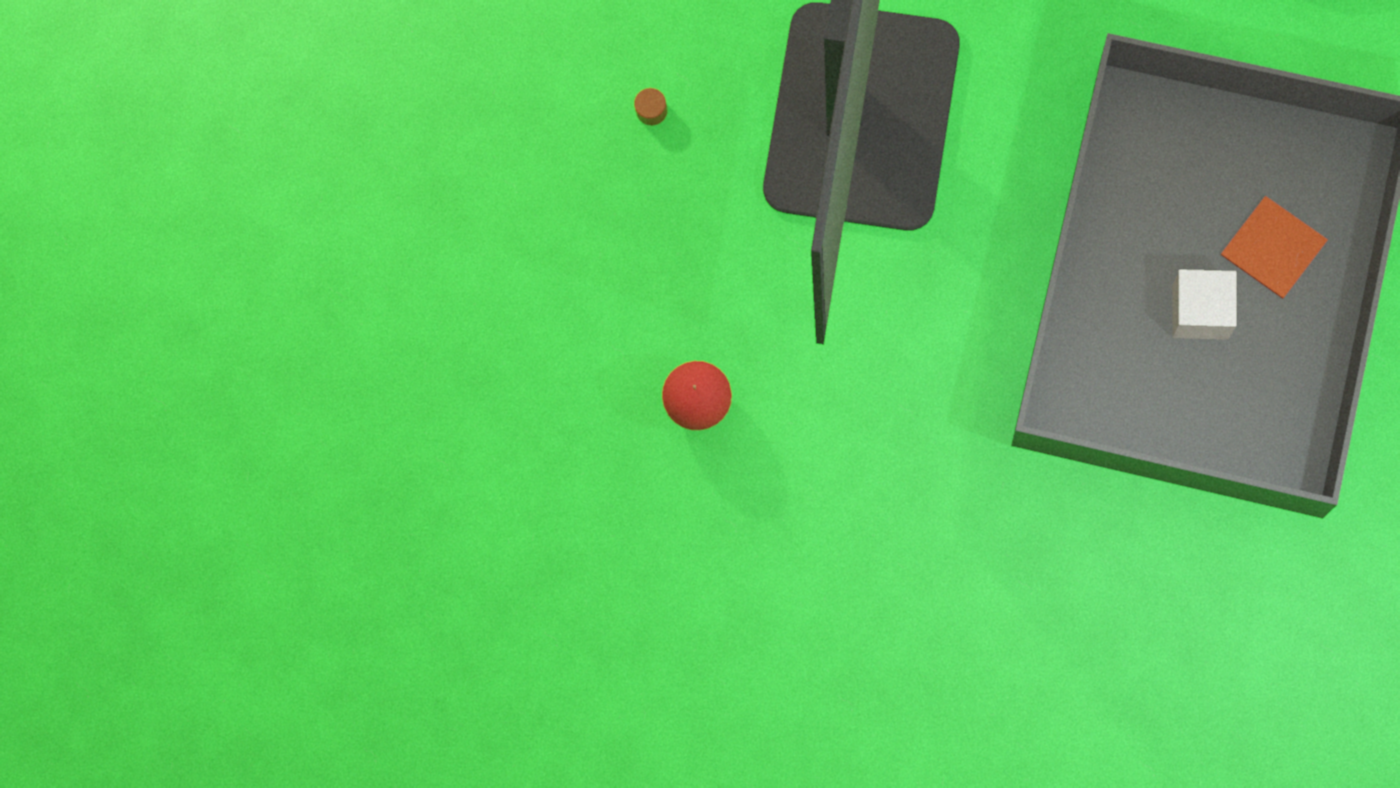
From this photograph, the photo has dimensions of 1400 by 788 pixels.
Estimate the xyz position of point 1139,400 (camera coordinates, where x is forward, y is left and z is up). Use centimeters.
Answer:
(245.2, -42.0, -0.6)

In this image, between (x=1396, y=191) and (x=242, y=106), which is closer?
(x=1396, y=191)

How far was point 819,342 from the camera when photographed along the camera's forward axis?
7.810 feet

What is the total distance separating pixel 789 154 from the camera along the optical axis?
2518mm

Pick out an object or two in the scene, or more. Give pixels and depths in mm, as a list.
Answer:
- tile (1274,247): 2472 mm
- cube (1204,304): 2415 mm

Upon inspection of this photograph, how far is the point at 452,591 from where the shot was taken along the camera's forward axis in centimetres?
245.3

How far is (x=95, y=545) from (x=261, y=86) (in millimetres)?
487

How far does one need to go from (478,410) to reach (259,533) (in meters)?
0.242

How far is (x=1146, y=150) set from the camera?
2506 mm

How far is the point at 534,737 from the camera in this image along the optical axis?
7.933 ft

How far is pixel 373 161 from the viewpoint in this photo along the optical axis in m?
2.552

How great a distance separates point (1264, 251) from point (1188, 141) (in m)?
0.132

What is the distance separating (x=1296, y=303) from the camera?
8.084 ft

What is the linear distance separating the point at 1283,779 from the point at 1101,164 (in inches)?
24.15

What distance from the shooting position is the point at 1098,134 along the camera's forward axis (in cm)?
251.2

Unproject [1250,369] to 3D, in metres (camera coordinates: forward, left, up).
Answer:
(2.453, -0.526, 0.023)
